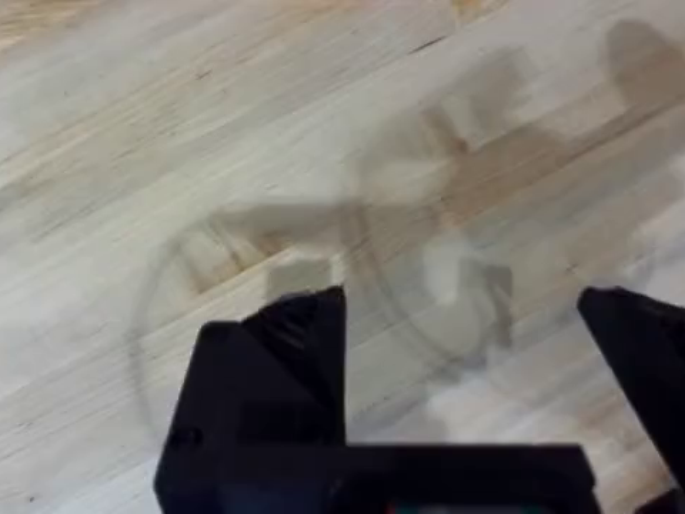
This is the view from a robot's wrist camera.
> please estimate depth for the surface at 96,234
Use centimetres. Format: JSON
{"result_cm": 39.0}
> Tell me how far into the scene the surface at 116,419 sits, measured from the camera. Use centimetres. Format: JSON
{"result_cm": 38.7}
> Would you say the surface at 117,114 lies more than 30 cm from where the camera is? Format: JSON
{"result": true}
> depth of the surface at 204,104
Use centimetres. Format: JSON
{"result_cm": 39.8}
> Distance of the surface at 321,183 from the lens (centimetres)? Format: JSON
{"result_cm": 40.3}
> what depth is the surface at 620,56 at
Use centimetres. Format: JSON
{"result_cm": 42.3}
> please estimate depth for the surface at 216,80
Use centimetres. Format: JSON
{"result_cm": 39.9}
